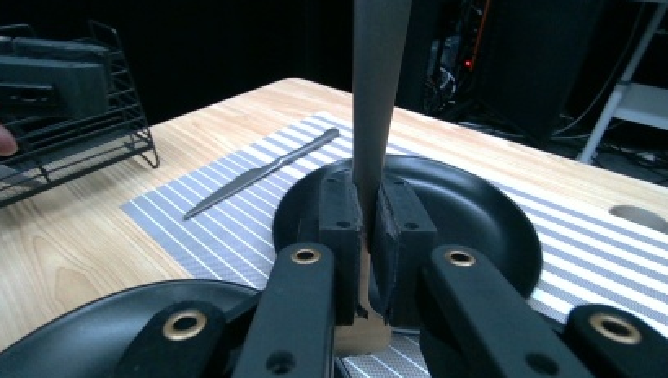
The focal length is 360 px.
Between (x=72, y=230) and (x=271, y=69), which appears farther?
(x=271, y=69)

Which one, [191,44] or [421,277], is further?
[191,44]

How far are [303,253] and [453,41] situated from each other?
1.880 m

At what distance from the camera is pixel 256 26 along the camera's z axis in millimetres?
1263

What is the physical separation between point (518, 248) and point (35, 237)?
16.31 inches

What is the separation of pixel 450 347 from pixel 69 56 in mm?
227

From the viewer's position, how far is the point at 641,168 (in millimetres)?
1561

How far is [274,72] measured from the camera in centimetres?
143.0

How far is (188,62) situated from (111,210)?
85.0 cm

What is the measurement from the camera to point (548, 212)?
0.340 meters

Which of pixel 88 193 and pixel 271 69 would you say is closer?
pixel 88 193

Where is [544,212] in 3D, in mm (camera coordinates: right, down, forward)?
(204, 23, 340)

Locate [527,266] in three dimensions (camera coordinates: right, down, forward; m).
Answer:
(0.140, 0.056, 0.255)

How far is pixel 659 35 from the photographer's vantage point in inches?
54.13

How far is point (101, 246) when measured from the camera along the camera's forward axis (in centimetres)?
30.5

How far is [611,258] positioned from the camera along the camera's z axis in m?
0.292

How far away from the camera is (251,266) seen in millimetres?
286

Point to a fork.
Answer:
(378, 93)
